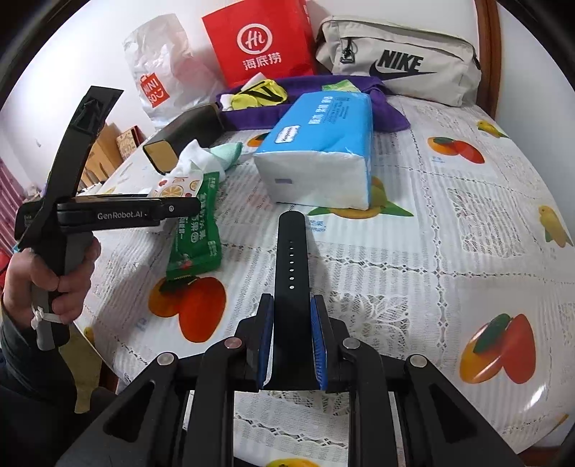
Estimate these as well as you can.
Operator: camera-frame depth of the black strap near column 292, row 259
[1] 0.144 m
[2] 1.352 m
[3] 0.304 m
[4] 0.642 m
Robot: 1
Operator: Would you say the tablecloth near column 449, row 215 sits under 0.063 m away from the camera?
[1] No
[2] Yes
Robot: 1
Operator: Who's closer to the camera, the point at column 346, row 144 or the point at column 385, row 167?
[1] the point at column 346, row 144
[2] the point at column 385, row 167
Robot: 1
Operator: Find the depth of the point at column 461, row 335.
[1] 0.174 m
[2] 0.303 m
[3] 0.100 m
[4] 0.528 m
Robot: 3
